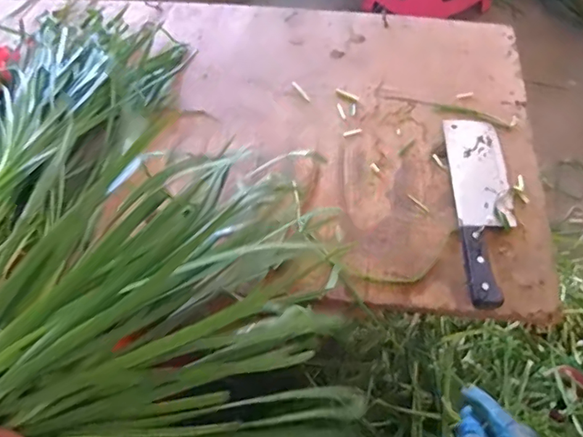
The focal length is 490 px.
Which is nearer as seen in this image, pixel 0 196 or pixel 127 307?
pixel 127 307

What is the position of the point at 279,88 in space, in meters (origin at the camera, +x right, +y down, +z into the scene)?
(-0.013, -0.180, 0.690)

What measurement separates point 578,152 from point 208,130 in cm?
96.4

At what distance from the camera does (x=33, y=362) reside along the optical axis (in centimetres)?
30.6

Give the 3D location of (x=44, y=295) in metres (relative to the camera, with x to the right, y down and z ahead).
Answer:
(-0.152, 0.049, 0.325)

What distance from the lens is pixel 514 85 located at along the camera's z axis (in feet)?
2.209

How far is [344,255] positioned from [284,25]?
43.1 cm

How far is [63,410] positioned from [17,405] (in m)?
0.025

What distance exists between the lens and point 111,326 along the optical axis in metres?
0.337

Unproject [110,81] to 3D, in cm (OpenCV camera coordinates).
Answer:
(-23.2, -17.8, 67.6)

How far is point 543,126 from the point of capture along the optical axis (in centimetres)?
120.8

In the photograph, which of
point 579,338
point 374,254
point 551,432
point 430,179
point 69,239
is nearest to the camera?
point 69,239

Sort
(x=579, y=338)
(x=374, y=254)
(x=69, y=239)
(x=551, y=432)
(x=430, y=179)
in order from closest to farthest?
(x=69, y=239)
(x=374, y=254)
(x=430, y=179)
(x=551, y=432)
(x=579, y=338)

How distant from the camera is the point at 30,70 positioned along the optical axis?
0.687m

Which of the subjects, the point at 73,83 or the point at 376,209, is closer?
the point at 376,209

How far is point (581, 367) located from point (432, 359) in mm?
389

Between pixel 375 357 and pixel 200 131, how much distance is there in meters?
0.385

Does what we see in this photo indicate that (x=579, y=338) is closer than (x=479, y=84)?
No

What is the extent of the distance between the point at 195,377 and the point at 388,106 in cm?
44.6

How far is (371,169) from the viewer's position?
0.594m

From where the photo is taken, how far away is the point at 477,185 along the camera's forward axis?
566mm

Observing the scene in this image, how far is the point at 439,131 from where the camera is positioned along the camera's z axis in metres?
0.624

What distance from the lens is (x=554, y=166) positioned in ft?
3.610
